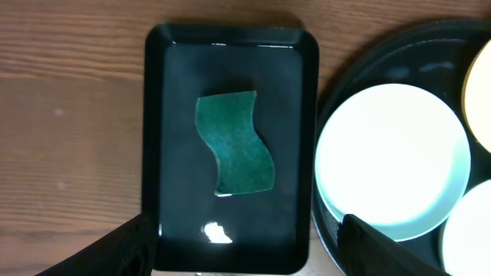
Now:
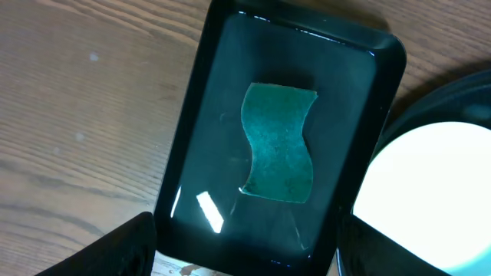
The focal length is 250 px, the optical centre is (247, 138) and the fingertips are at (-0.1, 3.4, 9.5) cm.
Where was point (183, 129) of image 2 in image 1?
[150, 153]
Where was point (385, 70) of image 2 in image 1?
[308, 59]
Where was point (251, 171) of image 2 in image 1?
[218, 173]
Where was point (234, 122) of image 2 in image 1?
[194, 135]
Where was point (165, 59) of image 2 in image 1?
[121, 97]
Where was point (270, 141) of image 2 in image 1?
[227, 142]
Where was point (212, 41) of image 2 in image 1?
[156, 71]
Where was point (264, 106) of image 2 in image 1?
[213, 114]
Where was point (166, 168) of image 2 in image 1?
[143, 191]
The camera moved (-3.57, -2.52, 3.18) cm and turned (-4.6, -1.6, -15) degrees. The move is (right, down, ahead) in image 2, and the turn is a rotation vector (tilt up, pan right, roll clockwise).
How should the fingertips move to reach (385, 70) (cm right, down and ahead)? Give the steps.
In image 1: (308, 59)
Lens distortion: small
Without the rotation = (308, 59) rotated by (4.6, 1.6, 15) degrees = (339, 56)
Shift in x = 339 - 385 = -46 px
Pixels from centre = 339 - 247 = 92 px
Depth = (focal length * move right - pixels from centre * move ahead) / shift = (250 * (-3.57) - 92 * 3.18) / (-46) = (-892.5 - 292.56) / (-46) = -1185.06 / (-46) = 25.8 cm
Right of the camera ≈ 14.5 cm
Down from the camera ≈ -7.0 cm
Offset = (right, down, depth) - fingertips = (14.5, -7.0, 25.8) - (-0.1, 3.4, 9.5) = (14.6, -10.4, 16.3) cm
Would the fingertips close on that exact spot? no
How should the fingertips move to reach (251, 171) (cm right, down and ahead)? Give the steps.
In image 1: (218, 173)
Lens distortion: small
Without the rotation = (218, 173) rotated by (4.6, 1.6, 15) degrees = (220, 145)
Shift in x = 220 - 251 = -31 px
Pixels from centre = 220 - 247 = -27 px
Depth = (focal length * move right - pixels from centre * move ahead) / shift = (250 * (-3.57) - (-27) * 3.18) / (-31) = (-892.5 - (-85.86)) / (-31) = -806.64 / (-31) = 26.0 cm
Right of the camera = (x - centre x) * depth / focal length = (251 - 247) * 26.0 / 250 = 0.4 cm
Down from the camera = (y - centre y) * depth / focal length = (171 - 138) * 26.0 / 250 = 3.4 cm
Offset = (right, down, depth) - fingertips = (0.4, 3.4, 26.0) - (-0.1, 3.4, 9.5) = (0.5, 0.0, 16.5) cm
Would the fingertips close on that exact spot? no
